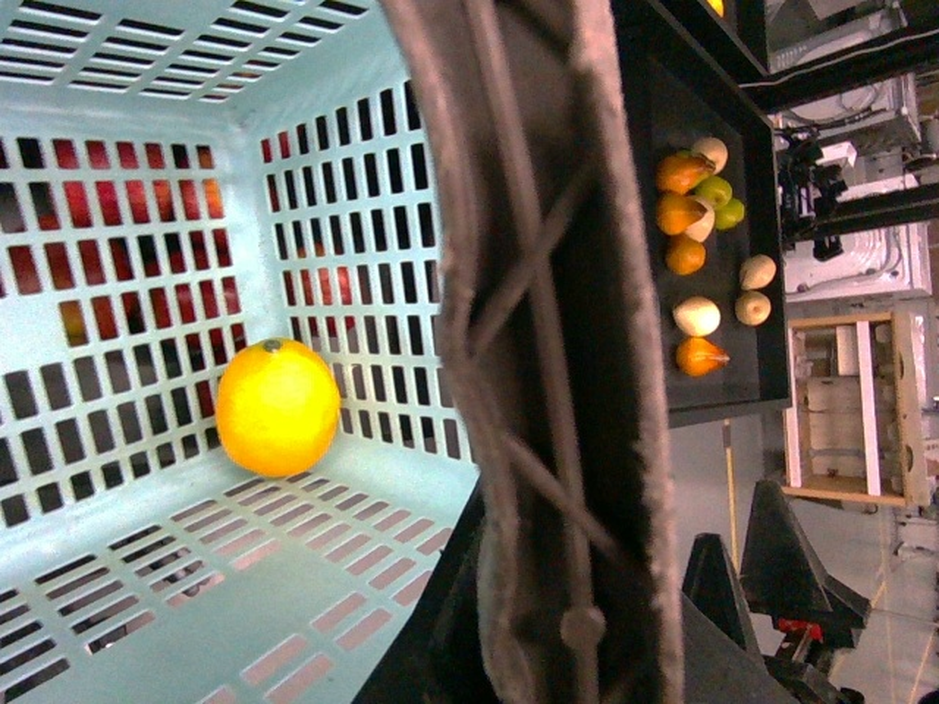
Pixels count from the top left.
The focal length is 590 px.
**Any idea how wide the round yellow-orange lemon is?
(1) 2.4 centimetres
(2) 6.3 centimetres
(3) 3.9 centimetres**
2

